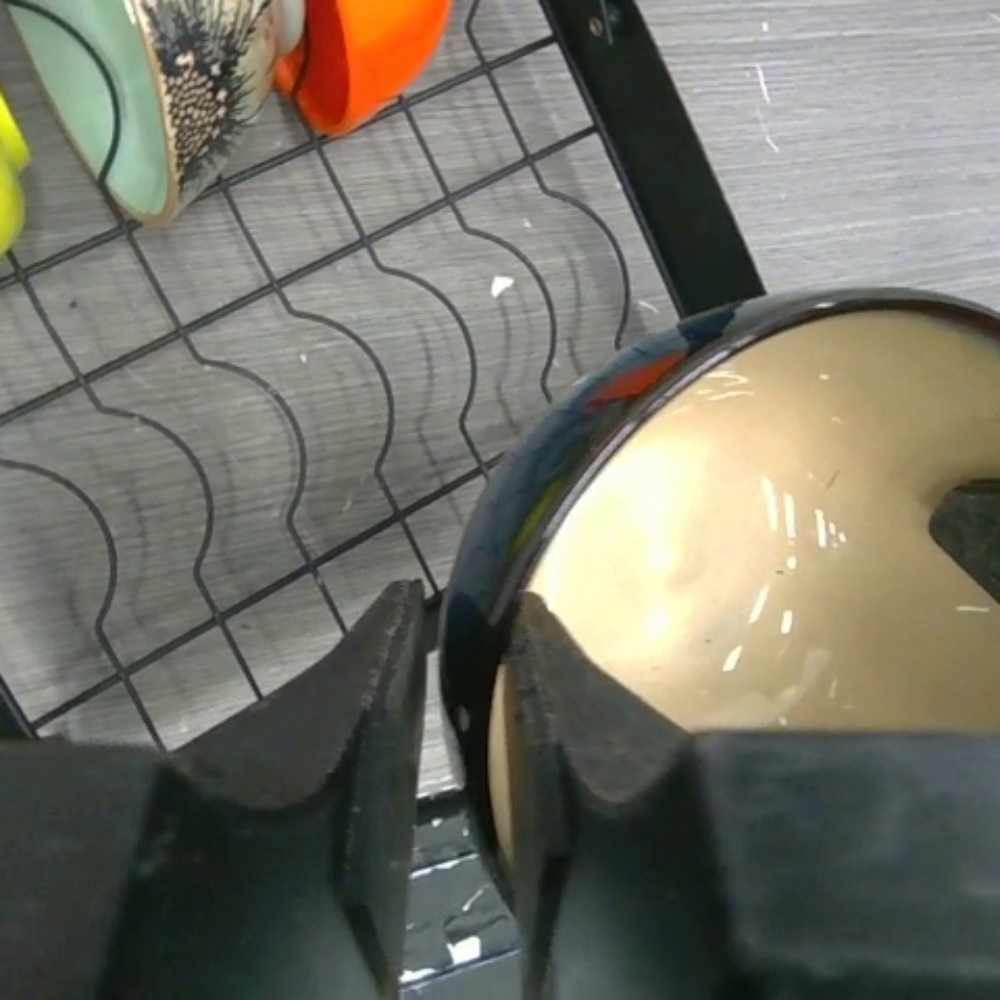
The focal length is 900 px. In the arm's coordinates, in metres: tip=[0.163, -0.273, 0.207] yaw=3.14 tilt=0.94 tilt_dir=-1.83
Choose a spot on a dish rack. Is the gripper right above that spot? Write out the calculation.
Dish rack: at (132, 467)
Going straight down, the gripper lands at: (295, 567)
Gap right in the picture ≈ -0.055 m
Gap up in the picture ≈ 0.035 m
Picture right, in the arm's axes = (cos(yaw), sin(yaw)) = (cos(3.14), sin(3.14)) = (-1.000, 0.002)
Picture up, in the arm's axes = (-sin(yaw), cos(yaw)) = (-0.002, -1.000)
Move = gap right × picture right + gap up × picture up = -0.055 × (-1.000, 0.002) + 0.035 × (-0.002, -1.000) = (0.055, -0.035) m
New position = tip + move = (0.163, -0.273) + (0.055, -0.035) = (0.218, -0.308) m
Distance to move = √(0.055² + (-0.035)²) = 0.065 m
Lined up (within 0.02 m)? 0.065 ≥ 0.02, so no
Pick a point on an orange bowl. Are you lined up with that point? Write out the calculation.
Orange bowl: at (365, 51)
Going straight down, the gripper lands at: (295, 567)
Gap right in the picture ≈ 0.007 m
Gap up in the picture ≈ 0.146 m
Picture right, in the arm's axes = (cos(yaw), sin(yaw)) = (cos(3.14), sin(3.14)) = (-1.000, 0.002)
Picture up, in the arm's axes = (-sin(yaw), cos(yaw)) = (-0.002, -1.000)
Move = gap right × picture right + gap up × picture up = 0.007 × (-1.000, 0.002) + 0.146 × (-0.002, -1.000) = (-0.007, -0.146) m
New position = tip + move = (0.163, -0.273) + (-0.007, -0.146) = (0.156, -0.419) m
Distance to move = √((-0.007)² + (-0.146)²) = 0.146 m
Lined up (within 0.02 m)? 0.146 ≥ 0.02, so no
